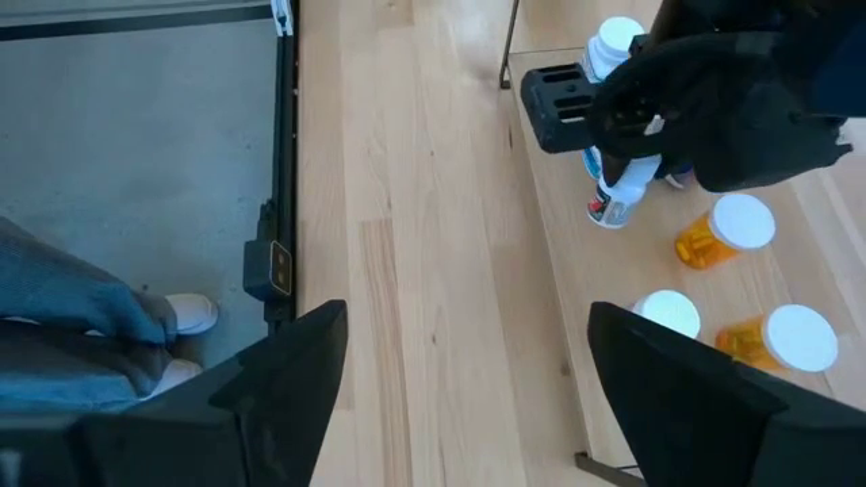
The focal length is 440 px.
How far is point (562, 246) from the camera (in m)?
0.40
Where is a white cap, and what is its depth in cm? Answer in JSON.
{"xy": [801, 340], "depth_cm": 29.5}
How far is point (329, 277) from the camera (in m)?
0.44
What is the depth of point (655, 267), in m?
0.39
